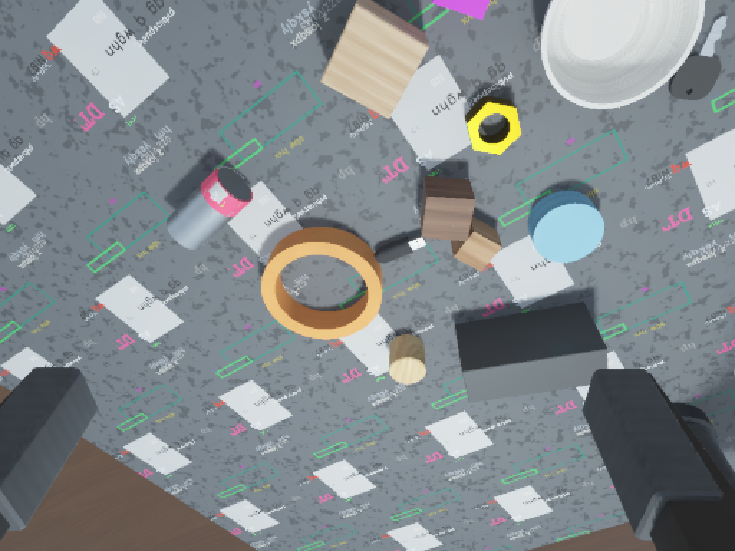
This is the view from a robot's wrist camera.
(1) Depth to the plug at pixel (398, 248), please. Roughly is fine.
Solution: 40 centimetres.
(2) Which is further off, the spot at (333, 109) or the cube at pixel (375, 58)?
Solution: The spot at (333, 109).
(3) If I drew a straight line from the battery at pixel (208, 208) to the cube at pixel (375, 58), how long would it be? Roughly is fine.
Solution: 16 centimetres.
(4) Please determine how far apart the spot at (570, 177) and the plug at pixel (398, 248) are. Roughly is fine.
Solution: 14 centimetres.
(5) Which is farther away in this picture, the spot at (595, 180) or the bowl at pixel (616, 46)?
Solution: The spot at (595, 180).
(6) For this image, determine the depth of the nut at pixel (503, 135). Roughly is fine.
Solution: 34 centimetres.
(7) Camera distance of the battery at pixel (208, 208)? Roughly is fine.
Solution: 36 centimetres.
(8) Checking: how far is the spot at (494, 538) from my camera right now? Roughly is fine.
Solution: 66 centimetres.
